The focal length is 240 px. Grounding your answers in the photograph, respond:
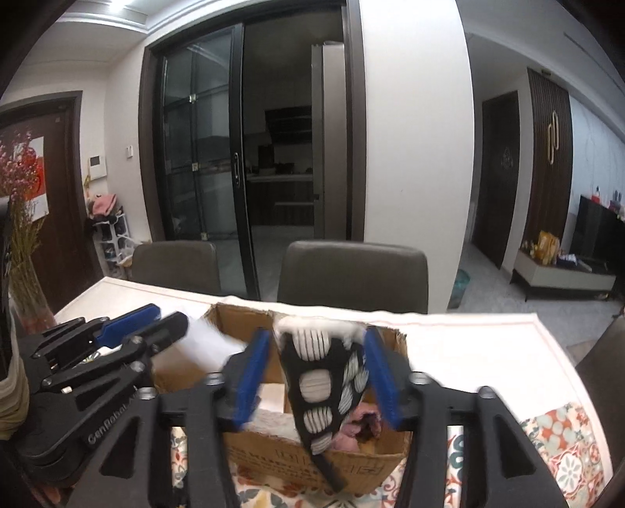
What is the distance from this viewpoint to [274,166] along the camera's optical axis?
130.95 inches

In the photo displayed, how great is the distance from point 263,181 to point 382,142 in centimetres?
244.5

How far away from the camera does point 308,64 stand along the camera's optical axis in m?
2.294

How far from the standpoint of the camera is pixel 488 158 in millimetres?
2362

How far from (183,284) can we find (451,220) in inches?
50.39

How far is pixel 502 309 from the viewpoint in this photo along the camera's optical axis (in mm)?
1575

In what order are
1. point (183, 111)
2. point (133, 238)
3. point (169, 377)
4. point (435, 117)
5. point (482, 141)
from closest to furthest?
1. point (169, 377)
2. point (435, 117)
3. point (183, 111)
4. point (133, 238)
5. point (482, 141)

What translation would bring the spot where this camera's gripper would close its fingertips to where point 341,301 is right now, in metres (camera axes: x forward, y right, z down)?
(0.460, 0.060, 0.044)

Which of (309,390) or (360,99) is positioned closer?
(309,390)

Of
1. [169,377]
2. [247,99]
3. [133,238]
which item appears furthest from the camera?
[247,99]

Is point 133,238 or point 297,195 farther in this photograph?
point 297,195

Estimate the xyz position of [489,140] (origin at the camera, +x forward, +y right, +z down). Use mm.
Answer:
(2240, 2294, -1703)

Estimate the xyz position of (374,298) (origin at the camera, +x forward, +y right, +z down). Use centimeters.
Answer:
(57.4, 14.1, 7.2)

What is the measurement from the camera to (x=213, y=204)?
4.877ft

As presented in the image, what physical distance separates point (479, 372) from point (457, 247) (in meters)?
1.063

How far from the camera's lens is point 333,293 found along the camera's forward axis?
0.592 metres

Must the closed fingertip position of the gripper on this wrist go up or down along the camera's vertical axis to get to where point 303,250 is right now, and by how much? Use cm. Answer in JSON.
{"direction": "up", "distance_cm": 8.3}

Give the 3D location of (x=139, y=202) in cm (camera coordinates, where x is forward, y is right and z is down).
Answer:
(142.9, -135.8, -51.4)

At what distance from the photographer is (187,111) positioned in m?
1.196

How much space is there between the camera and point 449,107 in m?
0.881

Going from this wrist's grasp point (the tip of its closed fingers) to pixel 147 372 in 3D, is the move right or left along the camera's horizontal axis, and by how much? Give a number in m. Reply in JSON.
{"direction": "left", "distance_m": 0.076}

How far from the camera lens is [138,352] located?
9.0 centimetres

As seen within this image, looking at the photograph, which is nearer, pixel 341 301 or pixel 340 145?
pixel 341 301

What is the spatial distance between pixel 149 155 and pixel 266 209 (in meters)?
2.100

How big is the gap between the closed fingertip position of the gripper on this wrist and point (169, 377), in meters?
0.177

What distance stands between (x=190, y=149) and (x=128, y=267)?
98.1 centimetres

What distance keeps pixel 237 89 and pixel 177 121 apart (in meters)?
0.523
